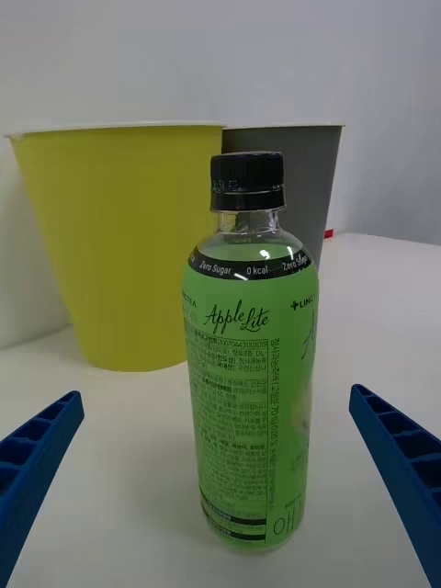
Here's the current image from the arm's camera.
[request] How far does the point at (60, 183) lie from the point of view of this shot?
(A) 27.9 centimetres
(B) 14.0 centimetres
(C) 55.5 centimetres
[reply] (A)
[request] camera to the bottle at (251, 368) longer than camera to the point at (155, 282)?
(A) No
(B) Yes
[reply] (A)
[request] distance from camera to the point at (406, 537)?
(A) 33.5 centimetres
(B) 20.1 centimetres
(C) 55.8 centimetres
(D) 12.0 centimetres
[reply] (B)
